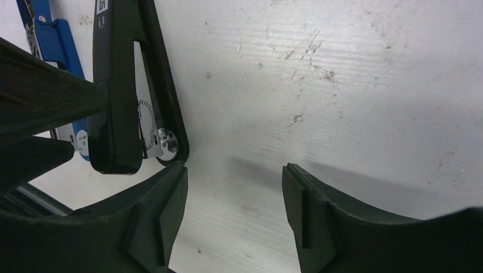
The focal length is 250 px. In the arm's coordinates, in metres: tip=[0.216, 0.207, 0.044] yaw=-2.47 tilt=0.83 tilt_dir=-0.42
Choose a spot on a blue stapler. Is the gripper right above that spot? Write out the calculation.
Blue stapler: at (49, 34)
Where the gripper would land: (259, 152)
Offset right in the image ≈ -0.221 m
Offset up in the image ≈ 0.104 m
Image right, in the arm's axes = (cos(yaw), sin(yaw)) = (cos(-2.47), sin(-2.47)) = (-0.783, -0.622)
Image up, in the arm's axes = (-sin(yaw), cos(yaw)) = (0.622, -0.783)
Move = offset right × image right + offset up × image up = -0.221 × (-0.783, -0.622) + 0.104 × (0.622, -0.783) = (0.238, 0.056) m
Target = tip + move = (0.216, 0.207) + (0.238, 0.056) = (0.454, 0.263) m
Length of the move = √(0.238² + 0.056²) = 0.244 m
Lined up (within 0.02 m)? 0.244 ≥ 0.02, so no
